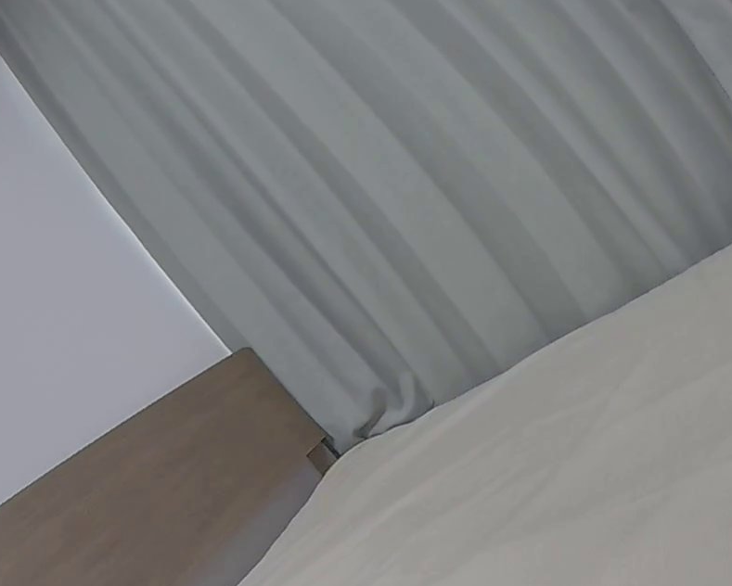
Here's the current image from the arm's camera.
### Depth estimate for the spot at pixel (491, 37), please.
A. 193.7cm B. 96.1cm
B.

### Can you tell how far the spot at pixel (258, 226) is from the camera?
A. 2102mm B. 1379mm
B.

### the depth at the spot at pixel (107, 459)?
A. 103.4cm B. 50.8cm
A.

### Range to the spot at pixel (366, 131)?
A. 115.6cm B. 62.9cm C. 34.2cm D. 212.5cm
A.

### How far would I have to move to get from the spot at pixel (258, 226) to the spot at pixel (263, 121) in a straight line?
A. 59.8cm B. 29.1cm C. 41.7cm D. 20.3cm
B.

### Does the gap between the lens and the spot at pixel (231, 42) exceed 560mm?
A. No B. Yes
B.

